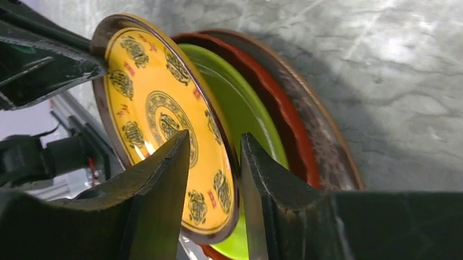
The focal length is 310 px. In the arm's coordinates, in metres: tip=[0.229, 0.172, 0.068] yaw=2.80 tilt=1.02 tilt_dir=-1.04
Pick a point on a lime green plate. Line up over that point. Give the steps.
Lime green plate: pixel (245, 113)
Where the gripper would land: (244, 128)
Error right in the picture ≈ 0.000 m
Error up in the picture ≈ 0.008 m
Picture right, in the arm's axes = (cos(yaw), sin(yaw)) = (cos(2.80), sin(2.80)) = (-0.942, 0.335)
Picture up, in the arm's axes = (-sin(yaw), cos(yaw)) = (-0.335, -0.942)
Move = error right × picture right + error up × picture up = 0.000 × (-0.942, 0.335) + 0.008 × (-0.335, -0.942) = (-0.003, -0.008) m
Target = tip + move = (0.229, 0.172) + (-0.003, -0.008) = (0.226, 0.164) m
Length of the move = √((-0.003)² + (-0.008)²) = 0.009 m
Lined up to begin with (within 0.02 m)? 0.009 < 0.02, so yes
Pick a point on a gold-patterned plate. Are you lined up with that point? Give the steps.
Gold-patterned plate: pixel (152, 95)
Where the gripper would land: (244, 128)
Error right in the picture ≈ -0.072 m
Error up in the picture ≈ 0.004 m
Picture right, in the arm's axes = (cos(yaw), sin(yaw)) = (cos(2.80), sin(2.80)) = (-0.942, 0.335)
Picture up, in the arm's axes = (-sin(yaw), cos(yaw)) = (-0.335, -0.942)
Move = error right × picture right + error up × picture up = -0.072 × (-0.942, 0.335) + 0.004 × (-0.335, -0.942) = (0.066, -0.028) m
Target = tip + move = (0.229, 0.172) + (0.066, -0.028) = (0.295, 0.144) m
Length of the move = √(0.066² + (-0.028)²) = 0.072 m
Lined up (within 0.02 m)? 0.072 ≥ 0.02, so no
